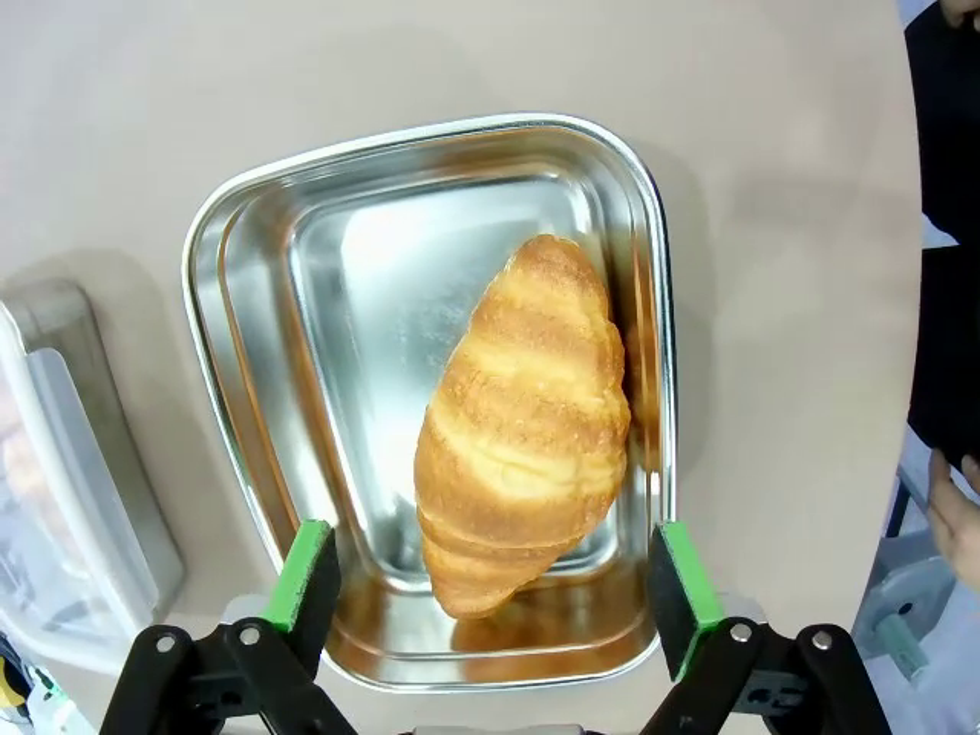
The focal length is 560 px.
[request] Can you estimate how wide the golden croissant actually is?
[reply] 0.06 m
[request] I'd like the distance from the camera to the shiny steel container.
[reply] 0.17 m
[request] Report the depth value at the golden croissant.
[reply] 0.15 m
